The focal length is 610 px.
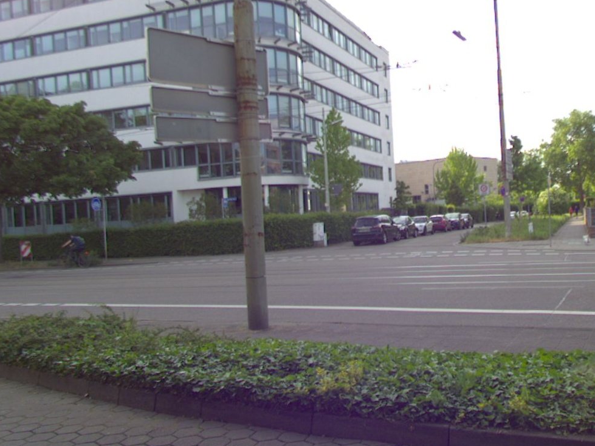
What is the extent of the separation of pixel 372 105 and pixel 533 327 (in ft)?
201

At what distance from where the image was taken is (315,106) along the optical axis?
175 feet

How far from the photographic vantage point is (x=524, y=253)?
23645mm

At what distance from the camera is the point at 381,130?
7022 cm

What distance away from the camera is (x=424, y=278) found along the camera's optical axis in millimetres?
16025

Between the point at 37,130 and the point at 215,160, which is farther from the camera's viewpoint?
the point at 215,160

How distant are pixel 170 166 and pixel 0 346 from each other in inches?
1480

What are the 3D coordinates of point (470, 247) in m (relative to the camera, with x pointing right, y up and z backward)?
(8.28, -1.16, -28.31)

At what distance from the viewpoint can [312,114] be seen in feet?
173

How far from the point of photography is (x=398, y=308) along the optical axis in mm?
11387

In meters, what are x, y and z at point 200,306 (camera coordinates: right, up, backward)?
(-2.09, -1.80, -13.85)

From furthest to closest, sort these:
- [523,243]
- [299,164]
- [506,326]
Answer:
[299,164] > [523,243] > [506,326]

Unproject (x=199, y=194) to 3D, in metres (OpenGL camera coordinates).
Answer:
(-6.76, 1.97, -44.17)

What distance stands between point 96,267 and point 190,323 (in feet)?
71.1

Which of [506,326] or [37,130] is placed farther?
[37,130]

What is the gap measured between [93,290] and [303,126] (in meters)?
27.6

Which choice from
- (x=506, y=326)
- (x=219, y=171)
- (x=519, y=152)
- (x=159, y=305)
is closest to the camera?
(x=506, y=326)

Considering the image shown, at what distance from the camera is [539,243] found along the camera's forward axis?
27183 mm

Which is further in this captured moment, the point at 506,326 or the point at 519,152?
the point at 519,152

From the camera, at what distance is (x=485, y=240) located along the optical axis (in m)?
29.6

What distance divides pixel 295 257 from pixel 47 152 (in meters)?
17.7

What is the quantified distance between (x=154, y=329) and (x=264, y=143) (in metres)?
3.67

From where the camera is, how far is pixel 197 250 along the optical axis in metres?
33.7
